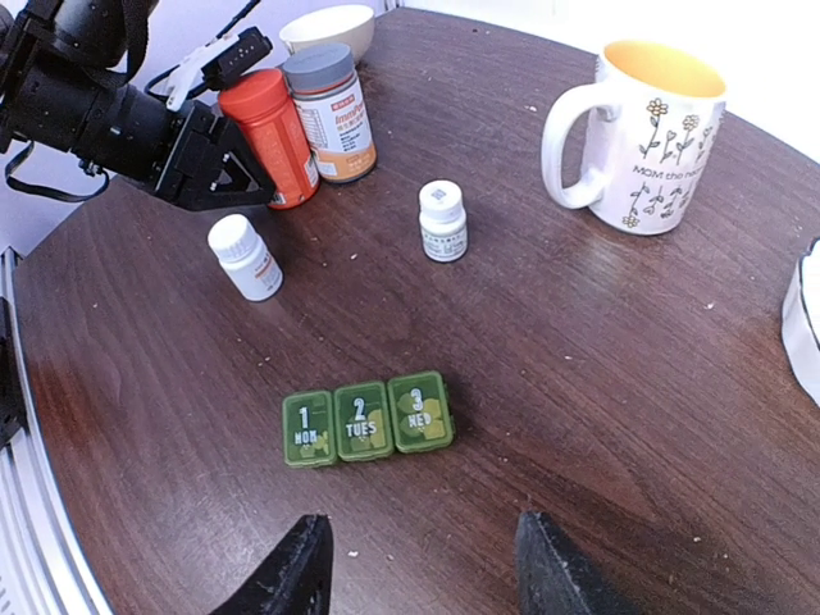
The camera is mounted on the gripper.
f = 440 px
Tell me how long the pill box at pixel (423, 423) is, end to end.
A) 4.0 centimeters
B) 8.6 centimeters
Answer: A) 4.0 centimeters
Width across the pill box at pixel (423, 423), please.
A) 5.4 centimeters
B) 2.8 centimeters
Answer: B) 2.8 centimeters
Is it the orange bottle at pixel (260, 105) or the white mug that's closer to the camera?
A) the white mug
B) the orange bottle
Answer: A) the white mug
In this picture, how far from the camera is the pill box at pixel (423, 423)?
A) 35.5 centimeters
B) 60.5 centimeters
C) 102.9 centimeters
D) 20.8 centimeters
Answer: D) 20.8 centimeters
